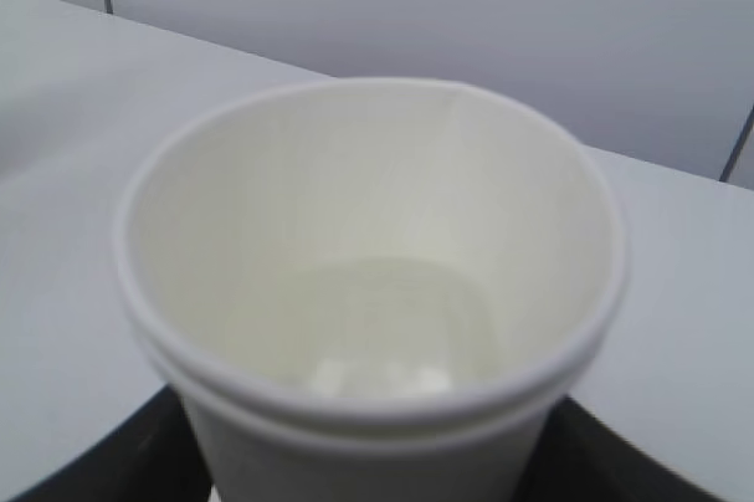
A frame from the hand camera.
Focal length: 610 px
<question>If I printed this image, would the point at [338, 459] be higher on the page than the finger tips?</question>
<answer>No.</answer>
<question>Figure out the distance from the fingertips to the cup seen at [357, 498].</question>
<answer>The cup seen at [357, 498] is 4.7 centimeters away.</answer>
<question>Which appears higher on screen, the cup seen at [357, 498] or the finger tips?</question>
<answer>In the shot, the finger tips appear higher than the cup seen at [357, 498].</answer>
